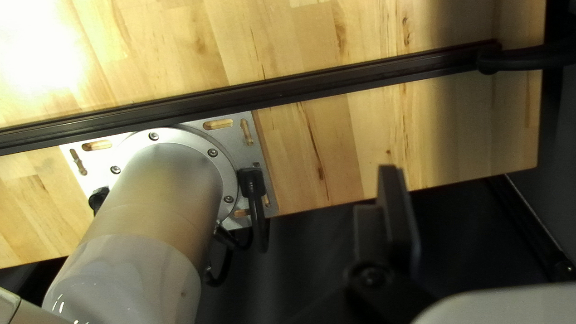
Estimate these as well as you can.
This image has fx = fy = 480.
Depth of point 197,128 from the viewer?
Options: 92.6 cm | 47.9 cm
47.9 cm
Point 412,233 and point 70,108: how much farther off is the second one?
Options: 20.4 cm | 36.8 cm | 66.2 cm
36.8 cm
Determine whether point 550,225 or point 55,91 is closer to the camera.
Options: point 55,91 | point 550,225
point 55,91
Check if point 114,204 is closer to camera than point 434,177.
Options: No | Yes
Yes
